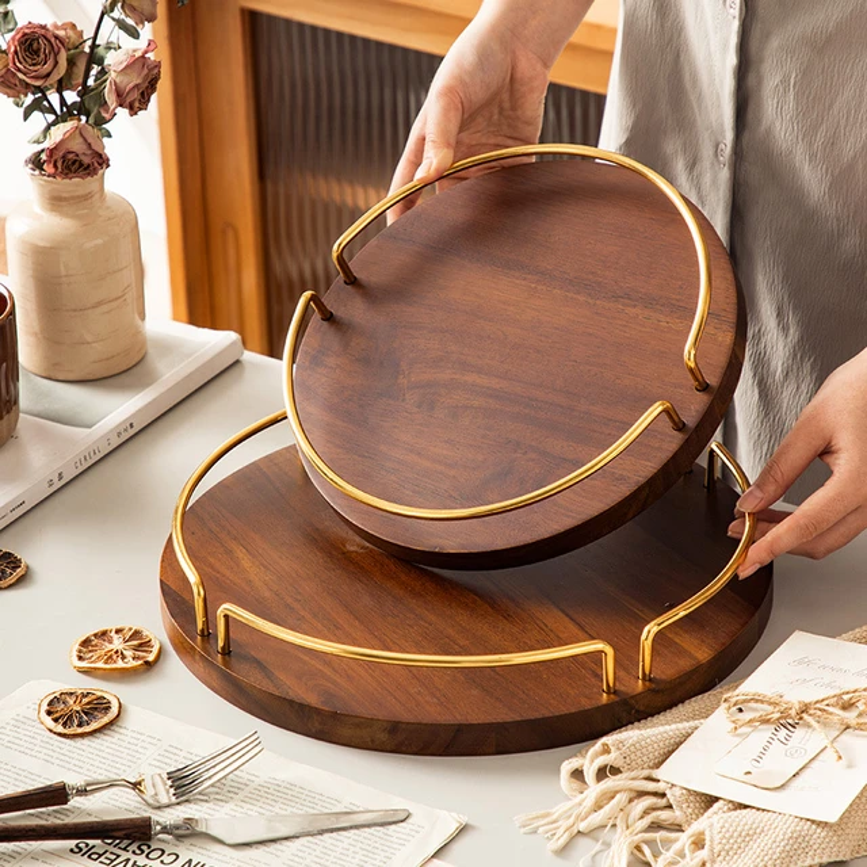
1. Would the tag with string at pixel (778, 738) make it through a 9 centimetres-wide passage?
Yes
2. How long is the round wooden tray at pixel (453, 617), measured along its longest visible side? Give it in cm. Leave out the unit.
29.4
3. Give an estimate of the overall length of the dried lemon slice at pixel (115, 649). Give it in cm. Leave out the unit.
4.5
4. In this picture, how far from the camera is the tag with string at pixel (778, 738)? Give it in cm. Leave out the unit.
89.9
